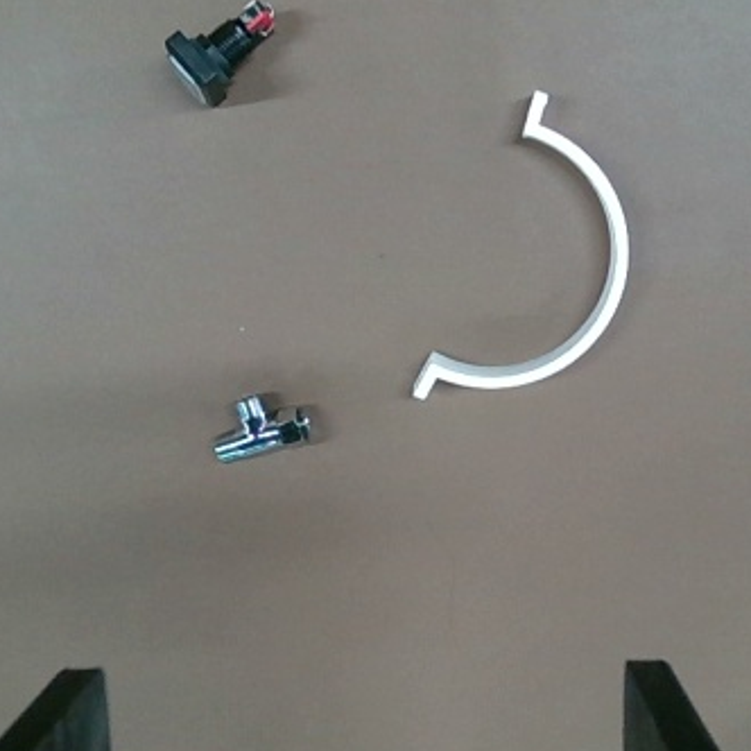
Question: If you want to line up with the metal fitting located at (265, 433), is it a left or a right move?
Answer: Left

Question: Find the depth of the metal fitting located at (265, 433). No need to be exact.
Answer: 545 millimetres

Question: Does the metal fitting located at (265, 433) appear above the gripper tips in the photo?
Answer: Yes

